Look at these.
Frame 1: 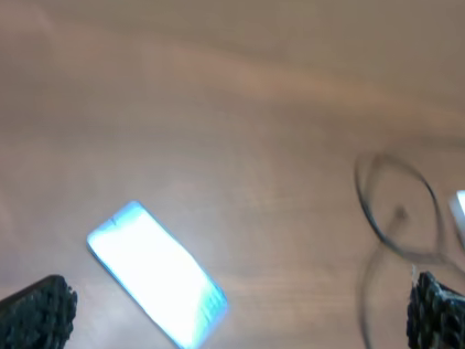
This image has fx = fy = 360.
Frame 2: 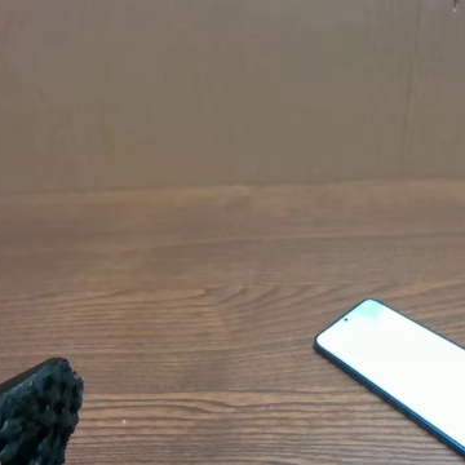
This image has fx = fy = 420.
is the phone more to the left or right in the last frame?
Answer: right
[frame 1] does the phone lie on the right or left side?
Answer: left
